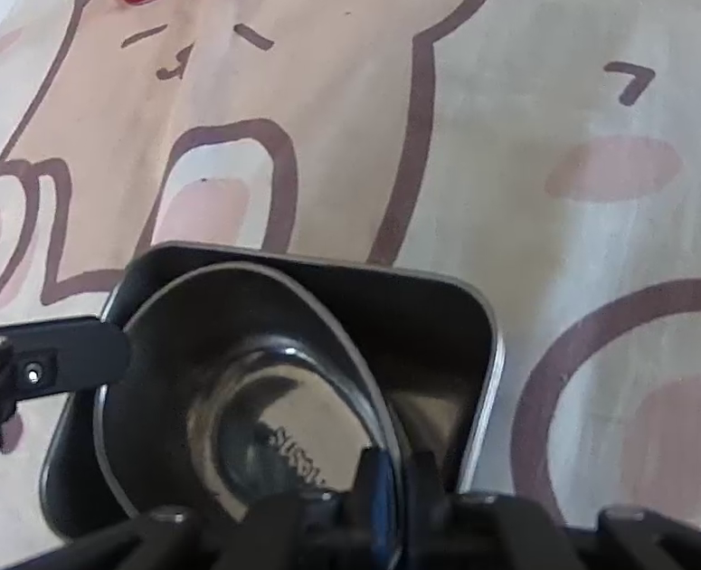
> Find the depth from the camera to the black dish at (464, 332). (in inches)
6.9 in
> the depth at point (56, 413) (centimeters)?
27.9 cm
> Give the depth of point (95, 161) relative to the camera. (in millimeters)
349 mm
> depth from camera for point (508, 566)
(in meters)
0.076 m
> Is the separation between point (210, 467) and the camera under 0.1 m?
no
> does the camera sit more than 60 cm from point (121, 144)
no
